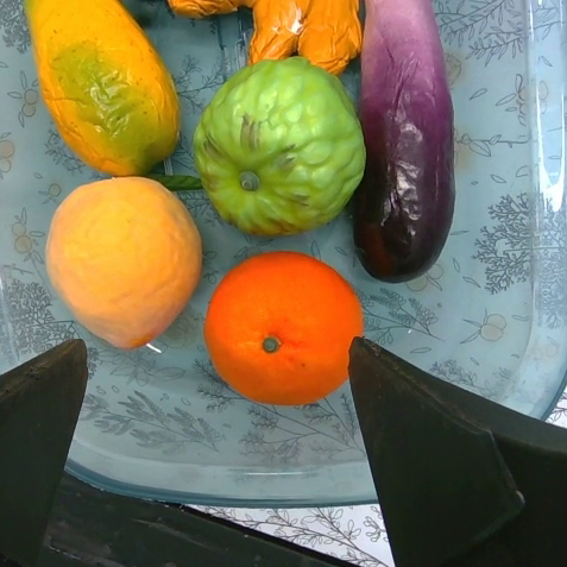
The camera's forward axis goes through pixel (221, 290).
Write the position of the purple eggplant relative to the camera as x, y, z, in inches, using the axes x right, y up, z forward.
3.1, 1.6, 7.9
